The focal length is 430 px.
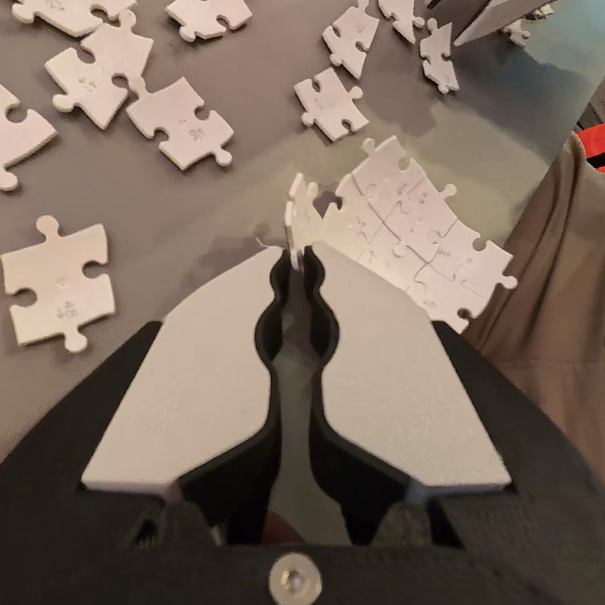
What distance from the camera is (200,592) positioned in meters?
0.049

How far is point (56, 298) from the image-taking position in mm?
123

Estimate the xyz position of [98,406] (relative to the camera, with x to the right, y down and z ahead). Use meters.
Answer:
(-0.036, 0.017, 0.075)

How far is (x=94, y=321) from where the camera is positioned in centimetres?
12.9

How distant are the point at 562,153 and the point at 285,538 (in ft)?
1.160

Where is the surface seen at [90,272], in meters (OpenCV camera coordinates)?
(-0.065, -0.010, 0.130)

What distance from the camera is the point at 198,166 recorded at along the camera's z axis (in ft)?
0.500

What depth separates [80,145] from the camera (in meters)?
0.134

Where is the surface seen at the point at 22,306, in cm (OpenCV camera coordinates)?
(-8.0, 0.0, 12.0)

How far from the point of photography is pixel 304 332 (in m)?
0.163

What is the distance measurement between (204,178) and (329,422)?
0.111 meters

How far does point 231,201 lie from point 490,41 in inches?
8.38

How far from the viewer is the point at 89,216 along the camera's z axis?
0.434 ft

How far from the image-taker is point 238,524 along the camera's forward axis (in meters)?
0.140

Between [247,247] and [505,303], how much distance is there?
0.229 m

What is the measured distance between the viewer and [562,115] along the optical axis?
284 millimetres
